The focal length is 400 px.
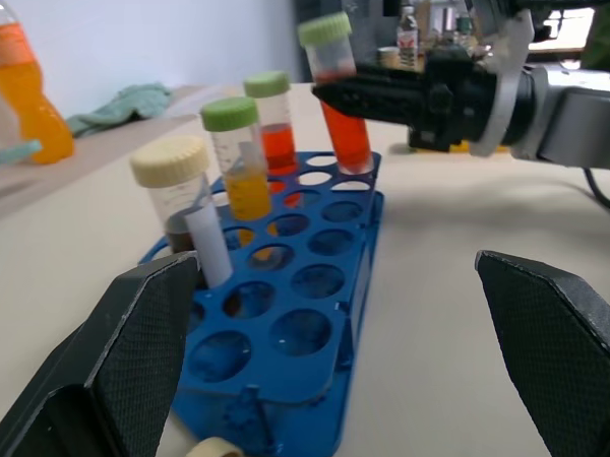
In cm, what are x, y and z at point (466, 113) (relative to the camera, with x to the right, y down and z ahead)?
(10.4, -7.5, 26.1)

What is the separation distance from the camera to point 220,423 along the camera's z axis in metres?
0.189

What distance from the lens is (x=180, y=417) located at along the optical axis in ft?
0.639

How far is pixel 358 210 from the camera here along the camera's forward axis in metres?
0.269

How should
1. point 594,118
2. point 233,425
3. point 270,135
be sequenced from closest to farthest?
point 233,425 < point 594,118 < point 270,135

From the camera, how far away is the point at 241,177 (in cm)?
25.7

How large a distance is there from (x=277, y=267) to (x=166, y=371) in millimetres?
157

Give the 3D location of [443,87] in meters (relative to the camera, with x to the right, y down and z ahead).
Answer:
(0.088, -0.089, 0.254)

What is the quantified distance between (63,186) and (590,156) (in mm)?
530

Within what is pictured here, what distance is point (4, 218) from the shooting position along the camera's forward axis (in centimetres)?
42.7

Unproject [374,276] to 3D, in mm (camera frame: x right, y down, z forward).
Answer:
(47, 33, 274)

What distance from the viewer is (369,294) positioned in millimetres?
260

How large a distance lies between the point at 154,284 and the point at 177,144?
129mm

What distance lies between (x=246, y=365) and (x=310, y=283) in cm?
6.2

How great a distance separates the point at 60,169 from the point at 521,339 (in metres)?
0.604

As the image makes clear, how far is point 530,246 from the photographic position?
280 mm

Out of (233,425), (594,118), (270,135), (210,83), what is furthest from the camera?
(210,83)

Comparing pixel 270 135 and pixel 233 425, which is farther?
pixel 270 135

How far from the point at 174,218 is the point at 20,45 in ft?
1.616

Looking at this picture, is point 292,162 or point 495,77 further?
point 292,162

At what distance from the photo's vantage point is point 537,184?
35.4cm

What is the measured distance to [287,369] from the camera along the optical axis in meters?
0.164

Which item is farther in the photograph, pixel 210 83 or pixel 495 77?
pixel 210 83
